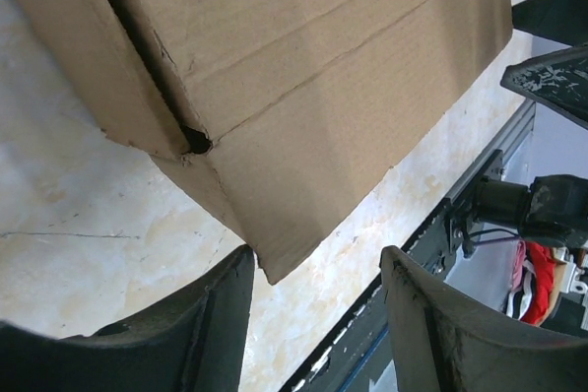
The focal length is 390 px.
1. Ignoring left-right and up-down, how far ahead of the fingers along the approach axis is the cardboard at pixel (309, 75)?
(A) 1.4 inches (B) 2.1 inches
(A)
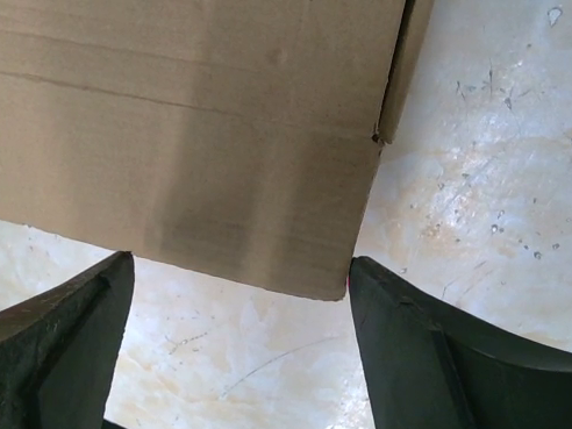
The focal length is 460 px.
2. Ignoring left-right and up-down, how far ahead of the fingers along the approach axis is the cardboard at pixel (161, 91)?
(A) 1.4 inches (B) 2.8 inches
(A)
